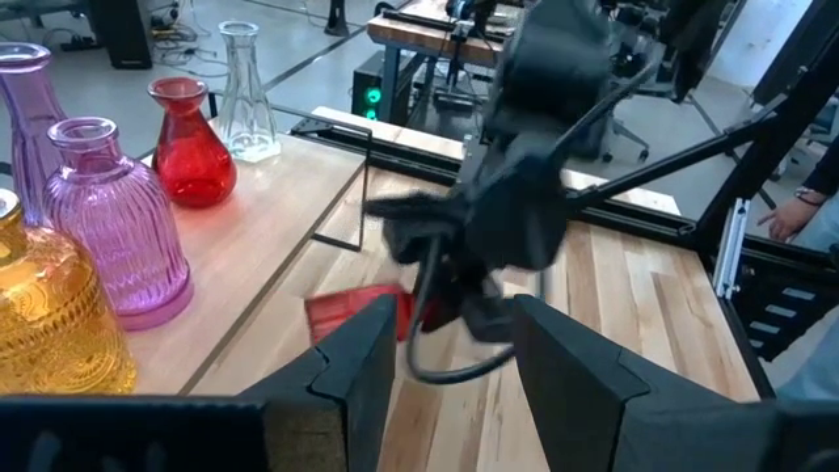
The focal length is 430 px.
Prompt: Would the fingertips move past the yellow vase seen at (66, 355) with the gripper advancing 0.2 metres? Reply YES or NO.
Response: YES.

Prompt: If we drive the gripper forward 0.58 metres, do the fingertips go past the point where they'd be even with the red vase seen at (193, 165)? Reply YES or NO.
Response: YES.

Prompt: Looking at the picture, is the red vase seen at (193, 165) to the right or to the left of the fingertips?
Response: Left.

